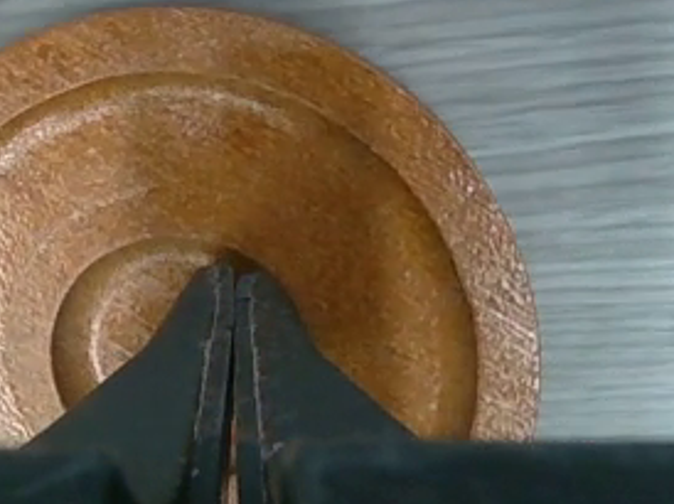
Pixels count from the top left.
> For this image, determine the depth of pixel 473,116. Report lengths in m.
0.148 m
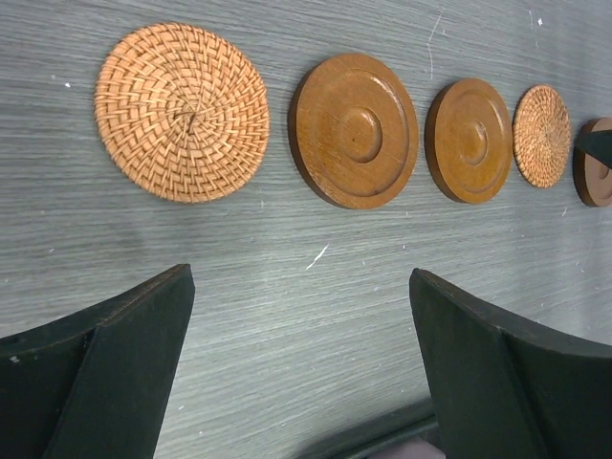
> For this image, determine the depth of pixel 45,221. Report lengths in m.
0.183 m
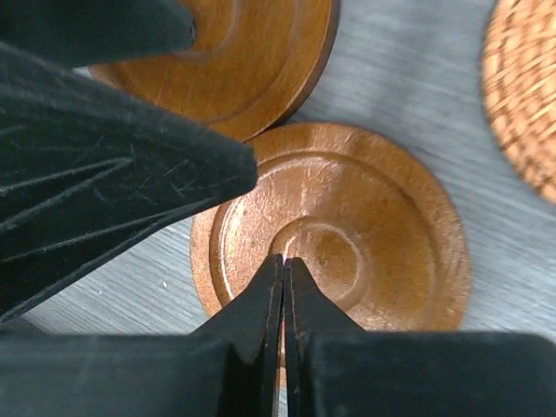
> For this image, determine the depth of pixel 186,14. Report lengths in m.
0.154 m
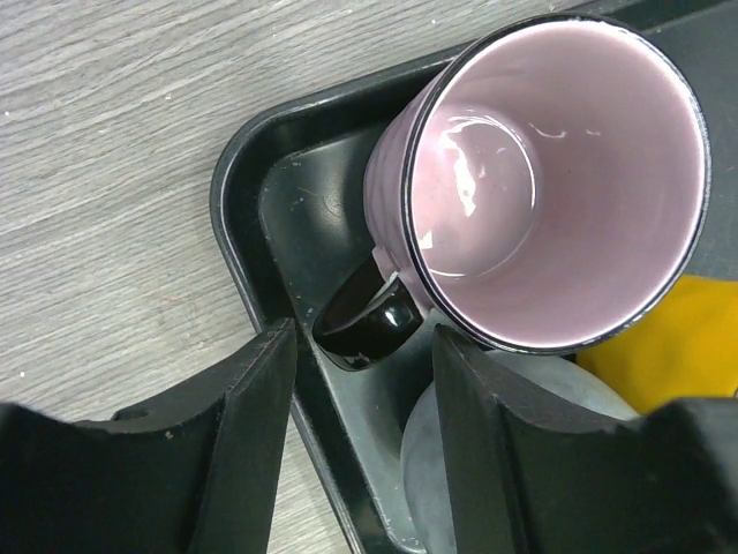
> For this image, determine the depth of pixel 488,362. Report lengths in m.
0.106 m
